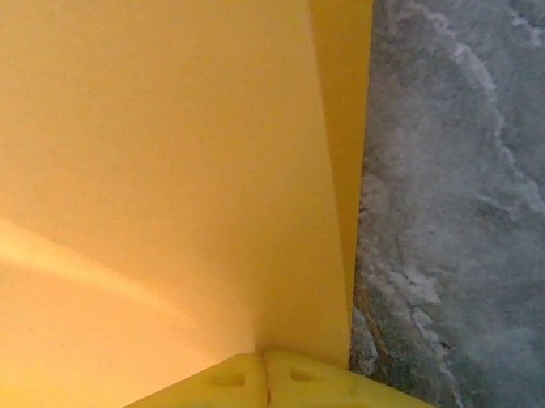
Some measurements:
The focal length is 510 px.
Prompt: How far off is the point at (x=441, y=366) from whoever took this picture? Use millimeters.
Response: 77

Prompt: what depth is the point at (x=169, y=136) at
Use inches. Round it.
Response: 3

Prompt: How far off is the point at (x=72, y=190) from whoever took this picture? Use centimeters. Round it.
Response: 9

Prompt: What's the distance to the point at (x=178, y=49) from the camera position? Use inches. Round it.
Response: 3

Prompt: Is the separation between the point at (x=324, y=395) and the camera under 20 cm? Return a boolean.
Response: true

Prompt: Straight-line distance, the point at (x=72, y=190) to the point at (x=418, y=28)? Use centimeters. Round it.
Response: 7

